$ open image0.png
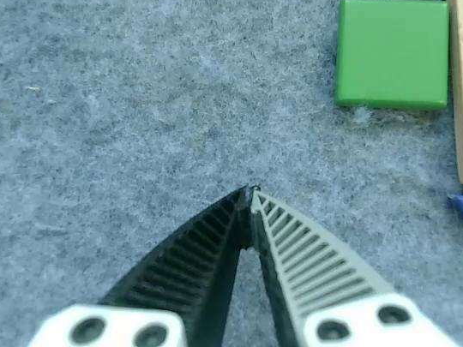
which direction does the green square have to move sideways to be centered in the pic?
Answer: Left
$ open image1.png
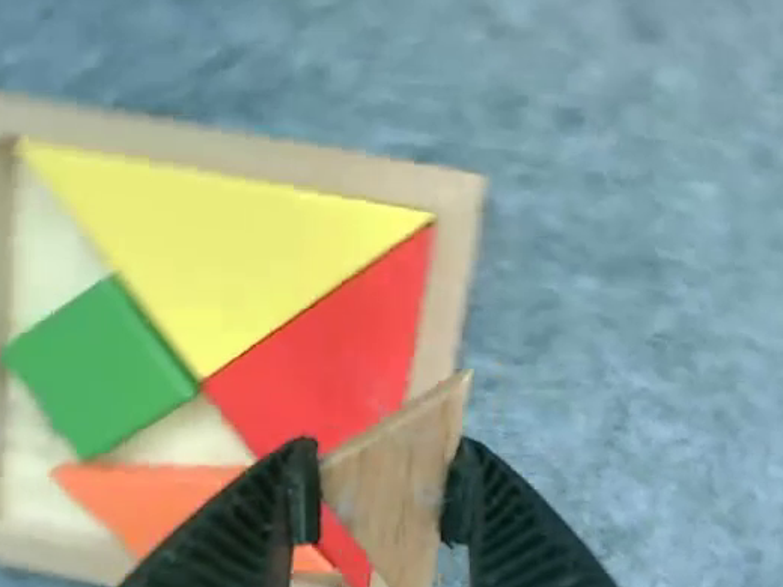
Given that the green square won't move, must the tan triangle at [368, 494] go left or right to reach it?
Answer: Left
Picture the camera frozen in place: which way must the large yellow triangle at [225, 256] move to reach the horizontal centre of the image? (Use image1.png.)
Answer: Right
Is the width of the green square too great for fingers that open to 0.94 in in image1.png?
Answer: Yes
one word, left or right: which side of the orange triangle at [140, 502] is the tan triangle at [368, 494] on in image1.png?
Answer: Right
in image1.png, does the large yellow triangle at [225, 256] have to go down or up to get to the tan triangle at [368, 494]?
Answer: Down
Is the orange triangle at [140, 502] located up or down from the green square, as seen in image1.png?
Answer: Down
